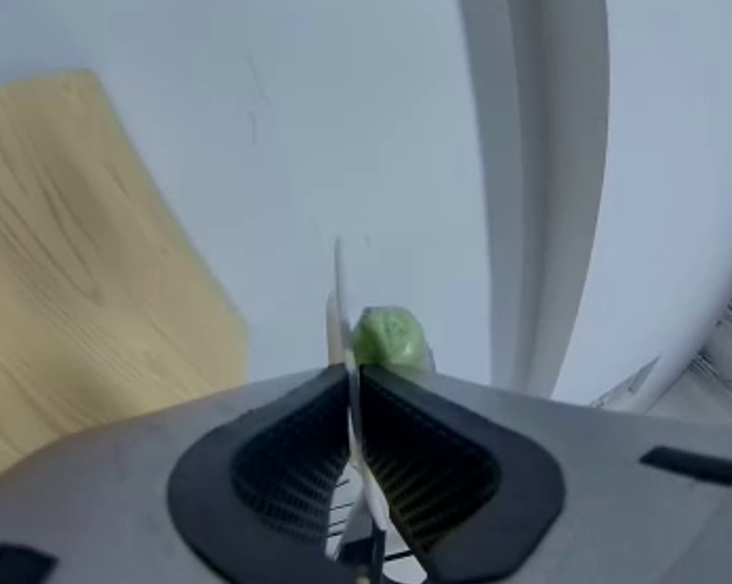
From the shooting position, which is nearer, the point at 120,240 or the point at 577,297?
the point at 120,240

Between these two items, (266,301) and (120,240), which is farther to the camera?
(266,301)

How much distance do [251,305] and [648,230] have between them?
3.376 feet

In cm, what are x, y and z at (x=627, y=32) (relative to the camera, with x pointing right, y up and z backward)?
(43.6, 38.5, -31.4)

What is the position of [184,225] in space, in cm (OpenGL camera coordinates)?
(-34.2, 11.2, -53.5)

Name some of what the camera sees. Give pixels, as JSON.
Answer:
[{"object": "stem", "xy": [392, 341]}]

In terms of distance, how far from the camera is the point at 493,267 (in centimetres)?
80.2

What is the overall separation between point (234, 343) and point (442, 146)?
1.929 feet

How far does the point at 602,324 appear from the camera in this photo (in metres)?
0.934

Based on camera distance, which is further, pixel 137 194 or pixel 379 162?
pixel 379 162

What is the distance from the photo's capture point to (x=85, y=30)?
0.880 feet

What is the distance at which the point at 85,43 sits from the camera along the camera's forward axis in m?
0.281

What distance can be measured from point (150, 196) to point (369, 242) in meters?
0.426

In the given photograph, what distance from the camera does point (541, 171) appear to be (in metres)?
0.632

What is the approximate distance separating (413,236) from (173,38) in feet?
1.889

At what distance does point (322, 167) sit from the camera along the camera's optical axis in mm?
520

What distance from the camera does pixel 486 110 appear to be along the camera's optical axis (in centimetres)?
51.0

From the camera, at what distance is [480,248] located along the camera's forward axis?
74.6cm
